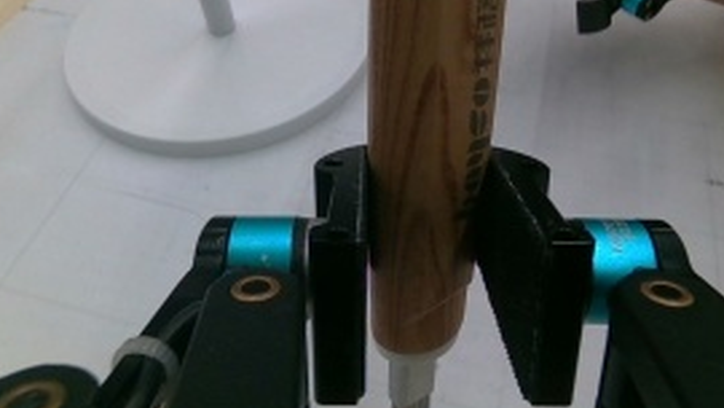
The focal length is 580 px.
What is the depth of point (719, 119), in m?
0.35
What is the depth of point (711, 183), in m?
0.32
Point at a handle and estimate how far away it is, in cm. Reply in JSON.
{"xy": [433, 49], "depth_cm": 8.1}
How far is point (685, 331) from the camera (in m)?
0.06
